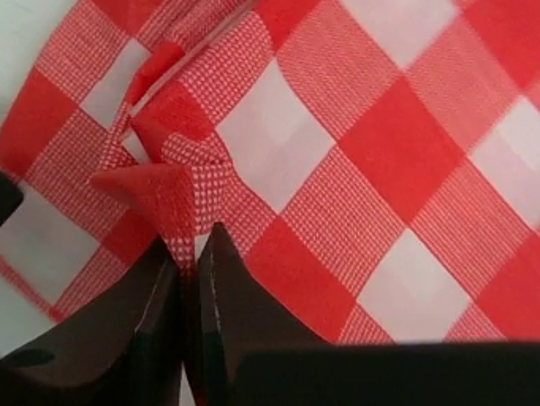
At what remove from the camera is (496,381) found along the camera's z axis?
3.4 cm

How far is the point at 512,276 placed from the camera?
0.708ft

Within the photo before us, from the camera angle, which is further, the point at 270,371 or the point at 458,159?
the point at 458,159

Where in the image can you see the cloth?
(184,175)

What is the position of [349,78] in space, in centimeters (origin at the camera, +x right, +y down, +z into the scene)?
(2.6, -4.1, 20.6)

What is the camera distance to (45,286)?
7.94 inches

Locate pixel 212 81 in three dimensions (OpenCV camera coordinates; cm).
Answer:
(-1.8, -3.8, 19.4)

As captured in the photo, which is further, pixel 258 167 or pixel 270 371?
pixel 258 167

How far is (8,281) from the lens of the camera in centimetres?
20.1

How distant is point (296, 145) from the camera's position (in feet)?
0.67

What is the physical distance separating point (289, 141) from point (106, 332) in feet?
0.42

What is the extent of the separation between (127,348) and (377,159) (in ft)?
0.47

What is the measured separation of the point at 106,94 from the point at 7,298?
75 mm

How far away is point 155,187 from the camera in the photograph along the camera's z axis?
146 millimetres

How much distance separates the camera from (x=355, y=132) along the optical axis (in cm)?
20.7

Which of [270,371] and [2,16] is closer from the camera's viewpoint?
[270,371]

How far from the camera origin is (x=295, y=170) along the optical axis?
20.4 cm
